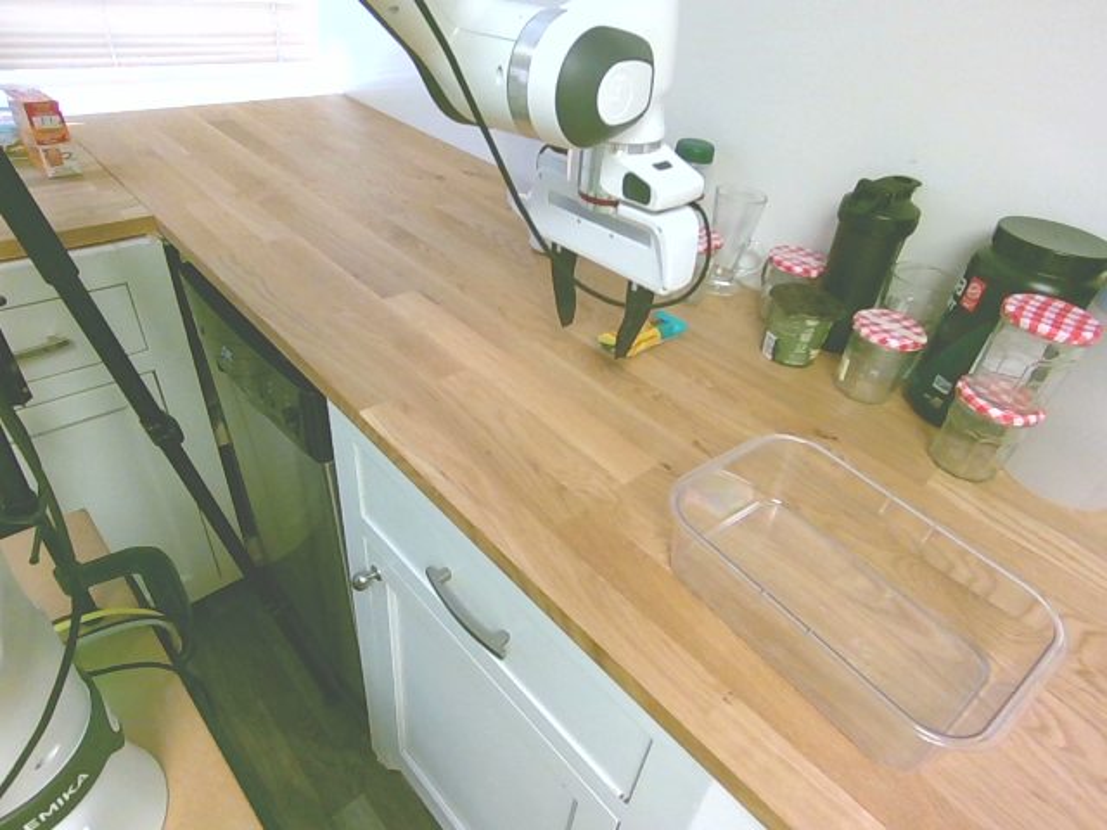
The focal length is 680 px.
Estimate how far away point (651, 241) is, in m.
0.607
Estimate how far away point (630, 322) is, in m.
0.672
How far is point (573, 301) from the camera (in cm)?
74.8
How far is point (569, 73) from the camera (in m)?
0.470
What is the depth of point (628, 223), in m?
0.620
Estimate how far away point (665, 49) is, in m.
0.541
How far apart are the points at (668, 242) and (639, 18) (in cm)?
17.2
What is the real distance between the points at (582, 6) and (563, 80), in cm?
6.2
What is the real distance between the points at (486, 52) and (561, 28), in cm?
6.2
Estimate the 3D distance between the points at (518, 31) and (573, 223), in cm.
20.8
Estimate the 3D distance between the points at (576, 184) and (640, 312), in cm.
13.9
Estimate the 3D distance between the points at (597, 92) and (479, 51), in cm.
9.8
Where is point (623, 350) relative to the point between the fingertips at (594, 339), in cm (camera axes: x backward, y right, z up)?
4.0, 2.8, -1.5
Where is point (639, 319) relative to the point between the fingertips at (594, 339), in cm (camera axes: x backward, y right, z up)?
6.1, 4.2, 1.4
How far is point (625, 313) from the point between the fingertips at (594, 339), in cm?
7.5
